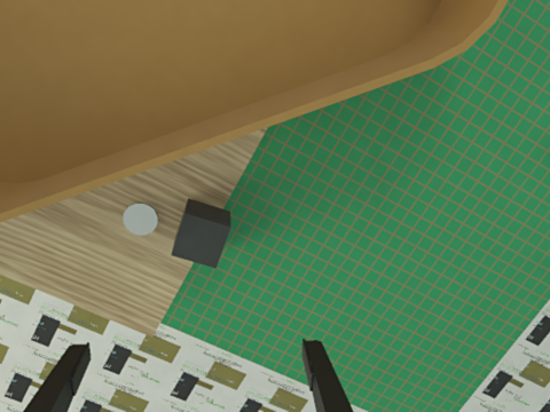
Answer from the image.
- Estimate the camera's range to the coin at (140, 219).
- Roughly 10.6 inches from the viewpoint.
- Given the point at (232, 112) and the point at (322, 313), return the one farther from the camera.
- The point at (322, 313), by depth.
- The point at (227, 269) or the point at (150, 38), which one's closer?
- The point at (150, 38) is nearer.
